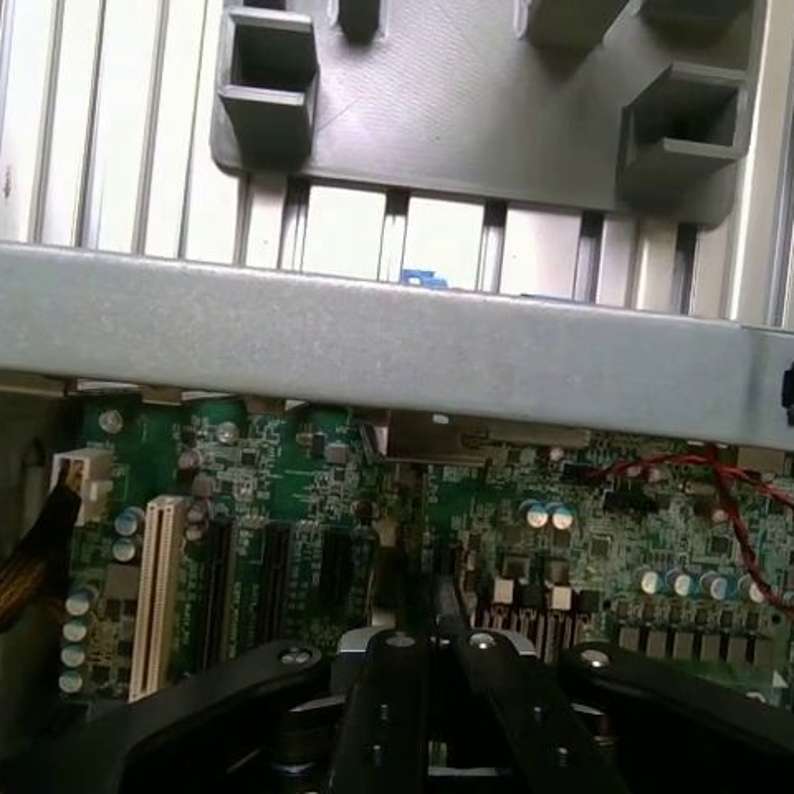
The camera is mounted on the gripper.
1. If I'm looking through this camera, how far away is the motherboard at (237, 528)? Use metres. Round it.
0.24 m
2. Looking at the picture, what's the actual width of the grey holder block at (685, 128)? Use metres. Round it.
0.05 m
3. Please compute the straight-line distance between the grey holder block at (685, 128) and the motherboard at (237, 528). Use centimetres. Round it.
22 cm
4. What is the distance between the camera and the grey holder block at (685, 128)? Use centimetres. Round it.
24 cm
